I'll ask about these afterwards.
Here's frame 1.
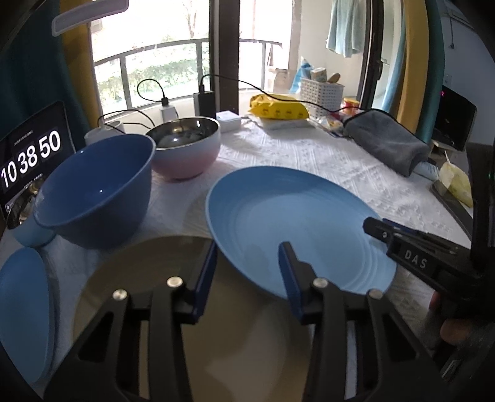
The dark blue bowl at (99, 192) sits 21.0 centimetres from the camera.
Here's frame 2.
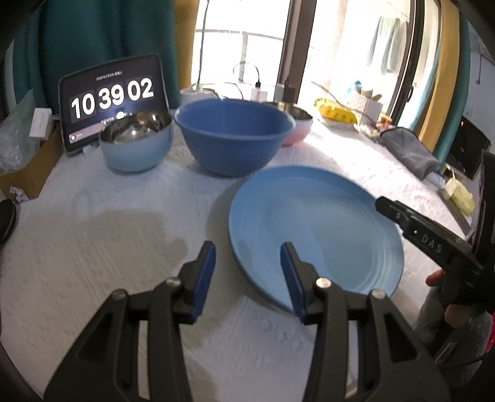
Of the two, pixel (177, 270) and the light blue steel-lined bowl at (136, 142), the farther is the light blue steel-lined bowl at (136, 142).
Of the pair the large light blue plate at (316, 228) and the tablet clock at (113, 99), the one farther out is the tablet clock.
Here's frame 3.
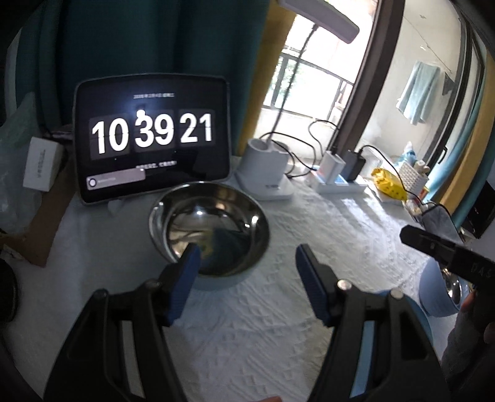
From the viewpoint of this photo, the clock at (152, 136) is 23.3 centimetres away.
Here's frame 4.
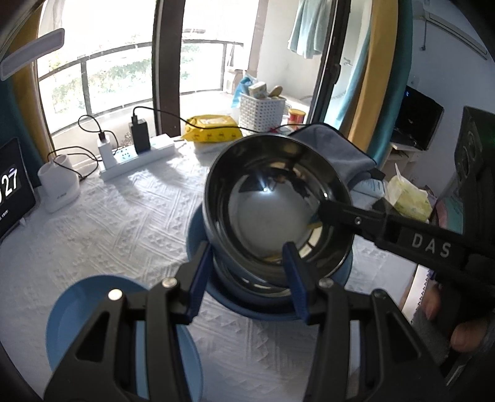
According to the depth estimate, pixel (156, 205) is 29.6 centimetres from the camera.
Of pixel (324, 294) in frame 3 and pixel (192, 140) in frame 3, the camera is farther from pixel (192, 140) in frame 3.
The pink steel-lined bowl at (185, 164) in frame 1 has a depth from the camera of 22.6 centimetres.
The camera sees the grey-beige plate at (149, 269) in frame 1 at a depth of 14.9 centimetres.
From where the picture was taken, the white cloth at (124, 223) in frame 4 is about 25.9 centimetres away.
